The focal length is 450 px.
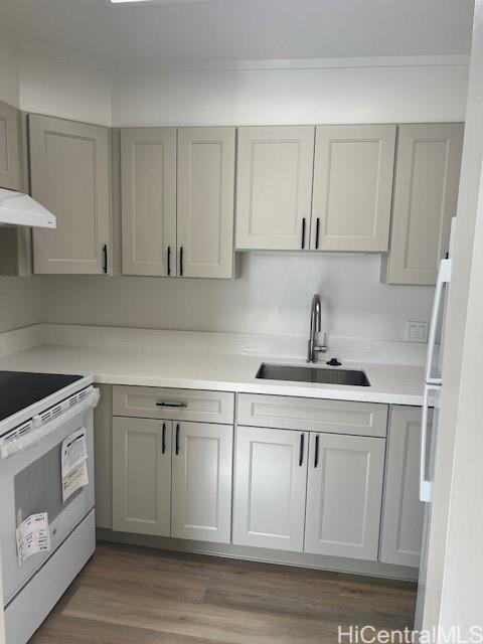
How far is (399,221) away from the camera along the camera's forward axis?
7.20ft

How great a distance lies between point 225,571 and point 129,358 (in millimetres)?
1176

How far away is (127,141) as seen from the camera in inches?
93.0

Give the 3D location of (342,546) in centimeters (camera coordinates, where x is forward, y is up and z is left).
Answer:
(209, -105, -47)

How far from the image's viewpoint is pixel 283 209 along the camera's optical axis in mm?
2273

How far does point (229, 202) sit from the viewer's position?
231cm

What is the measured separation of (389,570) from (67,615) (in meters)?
1.45

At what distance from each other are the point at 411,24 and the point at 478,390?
1.84 meters

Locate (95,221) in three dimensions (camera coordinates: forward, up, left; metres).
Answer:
(2.38, 0.53, 0.78)

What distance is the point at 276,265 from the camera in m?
2.59

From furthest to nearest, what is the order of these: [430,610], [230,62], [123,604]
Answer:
[230,62] → [123,604] → [430,610]

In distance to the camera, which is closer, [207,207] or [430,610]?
[430,610]

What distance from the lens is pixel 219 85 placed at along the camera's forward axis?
231cm

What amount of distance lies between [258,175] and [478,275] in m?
1.76

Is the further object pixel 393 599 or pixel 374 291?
pixel 374 291

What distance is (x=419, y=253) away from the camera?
2197 millimetres

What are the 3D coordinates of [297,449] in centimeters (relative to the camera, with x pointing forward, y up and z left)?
(207, -59, -26)

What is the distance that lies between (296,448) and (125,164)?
5.55ft

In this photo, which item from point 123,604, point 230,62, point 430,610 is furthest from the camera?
point 230,62

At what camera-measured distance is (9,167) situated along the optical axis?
2.12m

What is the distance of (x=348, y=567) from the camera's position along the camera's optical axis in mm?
2158

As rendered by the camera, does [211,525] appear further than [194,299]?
No

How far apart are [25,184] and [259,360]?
1.51 meters
